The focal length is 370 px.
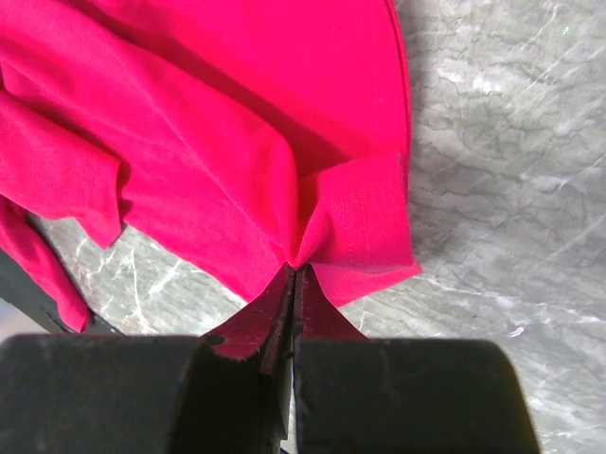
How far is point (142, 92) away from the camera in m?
0.21

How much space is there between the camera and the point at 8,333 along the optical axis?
59.1 cm

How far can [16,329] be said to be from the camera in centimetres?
57.1

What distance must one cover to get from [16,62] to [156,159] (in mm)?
101

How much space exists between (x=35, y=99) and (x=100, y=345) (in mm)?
299

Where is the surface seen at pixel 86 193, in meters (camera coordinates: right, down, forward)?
(-0.166, -0.023, 0.273)

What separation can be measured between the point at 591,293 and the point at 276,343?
16.4 centimetres

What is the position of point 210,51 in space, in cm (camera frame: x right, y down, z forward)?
(-5.1, -8.9, 18.8)

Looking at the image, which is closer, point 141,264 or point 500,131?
point 500,131

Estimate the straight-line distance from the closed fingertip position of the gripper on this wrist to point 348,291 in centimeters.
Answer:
5.8

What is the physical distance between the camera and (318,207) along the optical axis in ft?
0.50

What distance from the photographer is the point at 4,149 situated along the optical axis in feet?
0.89

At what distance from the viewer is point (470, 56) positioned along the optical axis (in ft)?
0.47

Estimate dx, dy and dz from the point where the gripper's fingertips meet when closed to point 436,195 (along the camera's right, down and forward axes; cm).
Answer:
(6.5, -3.3, 2.7)

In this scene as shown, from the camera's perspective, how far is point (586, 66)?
130 mm

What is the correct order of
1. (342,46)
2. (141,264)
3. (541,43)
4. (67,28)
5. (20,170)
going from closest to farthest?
(541,43)
(342,46)
(67,28)
(20,170)
(141,264)

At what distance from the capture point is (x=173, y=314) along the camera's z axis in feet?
1.12

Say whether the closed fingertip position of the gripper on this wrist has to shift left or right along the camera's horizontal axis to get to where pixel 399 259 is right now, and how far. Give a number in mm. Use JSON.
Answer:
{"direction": "right", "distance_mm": 43}

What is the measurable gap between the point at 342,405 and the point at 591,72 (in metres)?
0.15

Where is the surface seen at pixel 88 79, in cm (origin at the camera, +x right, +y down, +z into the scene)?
(-13.4, -8.8, 22.2)

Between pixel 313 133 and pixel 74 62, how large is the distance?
0.16 m

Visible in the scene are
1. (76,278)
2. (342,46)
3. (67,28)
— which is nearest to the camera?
(342,46)

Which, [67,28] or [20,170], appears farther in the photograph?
[20,170]

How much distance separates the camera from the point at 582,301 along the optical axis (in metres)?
0.17

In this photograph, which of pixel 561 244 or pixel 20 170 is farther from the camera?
pixel 20 170

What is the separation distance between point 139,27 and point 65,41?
0.174ft

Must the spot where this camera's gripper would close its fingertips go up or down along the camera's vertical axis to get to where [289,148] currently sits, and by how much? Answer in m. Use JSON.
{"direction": "up", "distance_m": 0.055}
